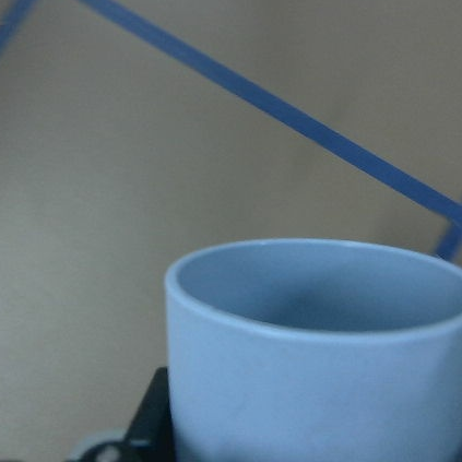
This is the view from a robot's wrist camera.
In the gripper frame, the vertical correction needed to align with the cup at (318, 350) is 3 centimeters up.
